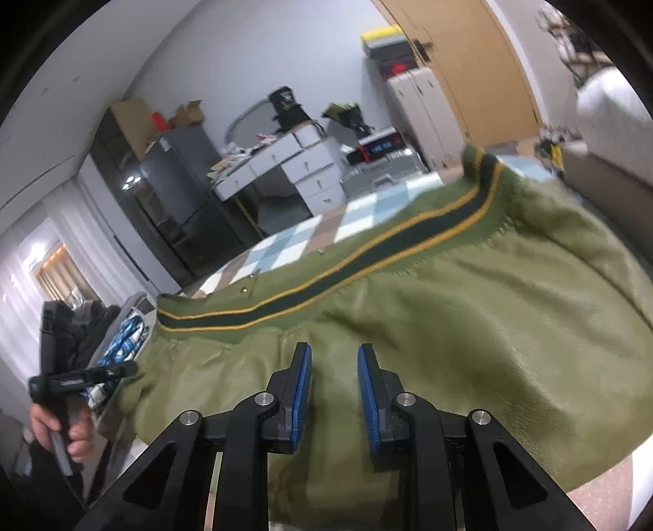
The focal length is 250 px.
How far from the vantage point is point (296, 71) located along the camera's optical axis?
143.4 cm

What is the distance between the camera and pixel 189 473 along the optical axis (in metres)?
0.042

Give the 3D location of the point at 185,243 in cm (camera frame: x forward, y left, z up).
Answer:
(225.9, 152.5, 39.6)

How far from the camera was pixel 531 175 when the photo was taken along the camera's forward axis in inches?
9.94

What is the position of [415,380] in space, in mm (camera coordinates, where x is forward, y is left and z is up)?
(112, -40, -48)

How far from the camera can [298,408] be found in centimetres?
7.4

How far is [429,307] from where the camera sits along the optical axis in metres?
0.128

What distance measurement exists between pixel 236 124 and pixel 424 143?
1.538 metres

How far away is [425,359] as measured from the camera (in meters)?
0.115

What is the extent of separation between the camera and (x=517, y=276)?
0.374 ft

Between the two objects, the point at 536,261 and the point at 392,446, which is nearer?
the point at 392,446

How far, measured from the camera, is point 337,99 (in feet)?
5.060

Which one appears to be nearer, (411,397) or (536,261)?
(411,397)

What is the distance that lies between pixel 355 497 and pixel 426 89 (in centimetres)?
160.0

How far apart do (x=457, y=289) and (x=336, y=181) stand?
1.551 metres

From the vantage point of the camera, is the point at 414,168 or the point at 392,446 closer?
the point at 392,446

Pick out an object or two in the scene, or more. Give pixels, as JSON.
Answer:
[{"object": "white cushion", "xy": [612, 119]}]

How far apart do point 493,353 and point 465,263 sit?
0.069 meters
